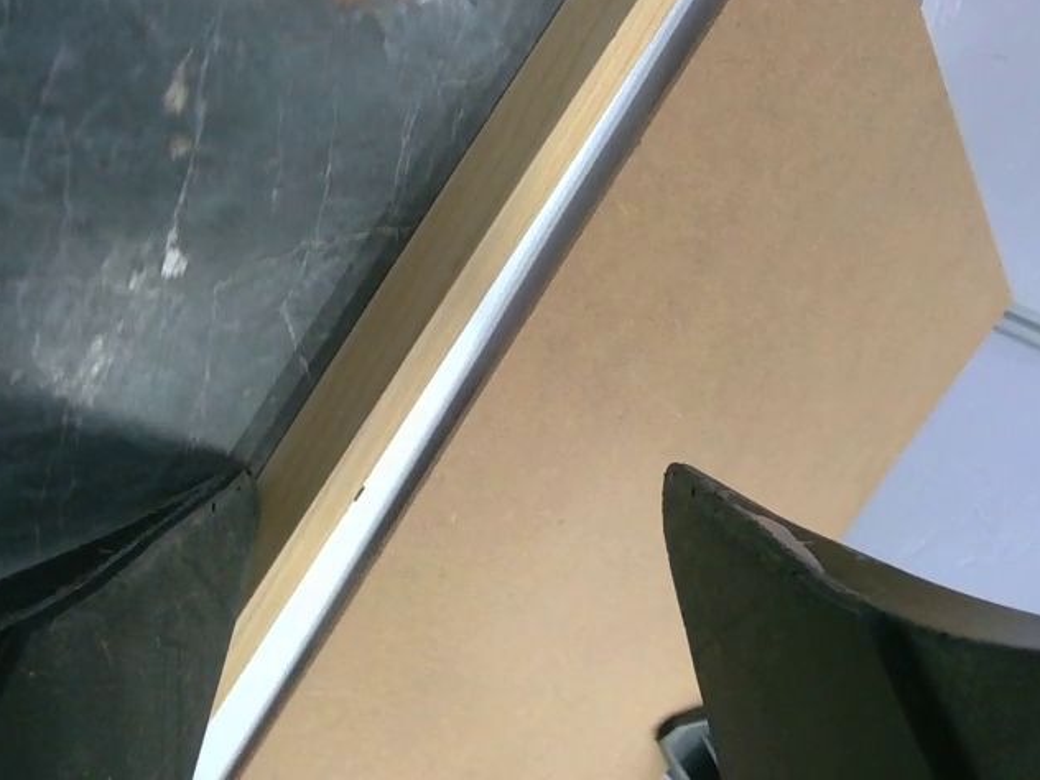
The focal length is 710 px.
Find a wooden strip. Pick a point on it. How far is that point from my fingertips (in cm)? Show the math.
Where the fingertips would meet: at (452, 476), depth ≈ 14.9 cm
Wooden strip: at (603, 27), depth ≈ 14.7 cm
Forward = object depth - fingertip depth = 14.7 - 14.9 = -0.2 cm
Right of the fingertips ≈ 3.1 cm
Down from the fingertips ≈ -9.4 cm
Straight-line distance = √(forward² + right² + down²) = √((-0.2)² + 3.1² + (-9.4)²) = 9.9 cm
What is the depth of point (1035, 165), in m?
0.561
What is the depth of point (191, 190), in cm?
10.4
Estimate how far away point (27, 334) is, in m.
0.096
